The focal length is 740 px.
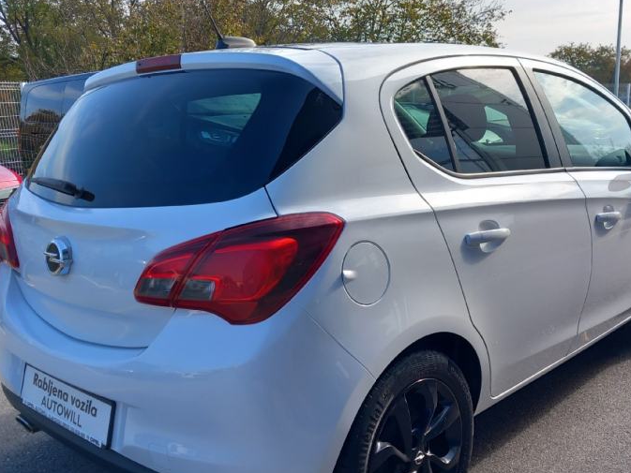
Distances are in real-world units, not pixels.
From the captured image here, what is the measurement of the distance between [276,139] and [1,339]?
135 cm

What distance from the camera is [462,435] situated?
103 inches

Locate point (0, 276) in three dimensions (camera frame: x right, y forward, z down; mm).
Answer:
(-1220, 2957, 158)

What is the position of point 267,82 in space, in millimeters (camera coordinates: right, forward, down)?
(-149, 2378, -485)

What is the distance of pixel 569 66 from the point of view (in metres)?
3.65

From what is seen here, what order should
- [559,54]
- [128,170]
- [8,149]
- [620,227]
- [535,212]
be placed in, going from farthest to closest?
[559,54] → [8,149] → [620,227] → [535,212] → [128,170]

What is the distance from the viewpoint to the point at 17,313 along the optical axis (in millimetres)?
2721

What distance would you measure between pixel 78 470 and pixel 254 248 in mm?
1716

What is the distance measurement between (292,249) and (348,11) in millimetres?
16349

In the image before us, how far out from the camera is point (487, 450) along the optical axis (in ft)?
10.5

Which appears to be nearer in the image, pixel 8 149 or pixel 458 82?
pixel 458 82

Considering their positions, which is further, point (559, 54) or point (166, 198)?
point (559, 54)

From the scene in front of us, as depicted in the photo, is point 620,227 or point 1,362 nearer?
point 1,362

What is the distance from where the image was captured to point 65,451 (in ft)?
11.0

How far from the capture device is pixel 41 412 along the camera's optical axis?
2530 mm

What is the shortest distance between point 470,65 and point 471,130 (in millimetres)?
318

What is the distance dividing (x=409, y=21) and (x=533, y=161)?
15245 mm

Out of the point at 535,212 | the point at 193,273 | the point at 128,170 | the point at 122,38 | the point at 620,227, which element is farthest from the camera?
the point at 122,38

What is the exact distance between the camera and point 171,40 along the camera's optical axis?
15.8 m

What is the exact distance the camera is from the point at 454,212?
8.28 feet

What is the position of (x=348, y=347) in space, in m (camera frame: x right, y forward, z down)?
(0.09, 2.11, 0.32)

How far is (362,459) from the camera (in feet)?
7.22

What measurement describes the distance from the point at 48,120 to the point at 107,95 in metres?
6.88
